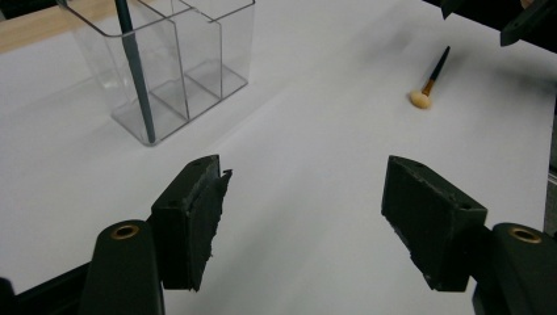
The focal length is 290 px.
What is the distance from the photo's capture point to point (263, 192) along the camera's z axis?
0.231 meters

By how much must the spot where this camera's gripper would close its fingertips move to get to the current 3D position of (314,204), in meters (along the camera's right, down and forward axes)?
(0.019, 0.030, 0.117)

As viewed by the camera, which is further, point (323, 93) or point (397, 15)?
point (397, 15)

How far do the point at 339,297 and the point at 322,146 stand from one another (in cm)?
13.0

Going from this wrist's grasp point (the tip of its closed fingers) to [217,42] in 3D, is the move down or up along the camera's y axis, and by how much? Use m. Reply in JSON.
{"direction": "up", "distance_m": 0.100}

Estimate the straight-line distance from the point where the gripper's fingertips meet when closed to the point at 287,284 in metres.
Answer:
0.110

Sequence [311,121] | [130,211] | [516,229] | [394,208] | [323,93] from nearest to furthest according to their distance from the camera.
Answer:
[516,229] → [394,208] → [130,211] → [311,121] → [323,93]

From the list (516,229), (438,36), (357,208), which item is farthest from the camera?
(438,36)

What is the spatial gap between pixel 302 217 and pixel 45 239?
177 millimetres

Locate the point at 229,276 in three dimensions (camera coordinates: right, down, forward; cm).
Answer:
(-3.3, 7.9, 18.9)

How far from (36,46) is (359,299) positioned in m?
0.389

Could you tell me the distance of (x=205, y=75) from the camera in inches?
9.47

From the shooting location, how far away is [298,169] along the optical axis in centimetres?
24.9

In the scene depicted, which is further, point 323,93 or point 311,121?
point 323,93

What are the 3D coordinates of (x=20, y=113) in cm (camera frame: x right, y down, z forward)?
(-22.1, -3.8, 24.2)

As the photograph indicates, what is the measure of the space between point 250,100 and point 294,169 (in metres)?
0.093

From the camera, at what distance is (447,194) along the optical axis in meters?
0.073

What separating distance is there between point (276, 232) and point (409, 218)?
0.138 m

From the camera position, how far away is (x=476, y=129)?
1.038 ft

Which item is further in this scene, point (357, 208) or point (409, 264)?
point (357, 208)

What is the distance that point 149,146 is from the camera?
0.241 m

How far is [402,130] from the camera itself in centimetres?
29.8

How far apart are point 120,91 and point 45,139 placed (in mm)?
91

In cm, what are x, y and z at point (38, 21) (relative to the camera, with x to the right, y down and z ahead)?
(-30.2, -17.1, 35.6)

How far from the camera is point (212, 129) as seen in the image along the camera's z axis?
262 millimetres

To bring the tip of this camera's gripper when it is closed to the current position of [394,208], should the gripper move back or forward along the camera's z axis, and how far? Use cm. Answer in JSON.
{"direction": "back", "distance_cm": 2.0}

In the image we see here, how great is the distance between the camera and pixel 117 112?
0.770 feet
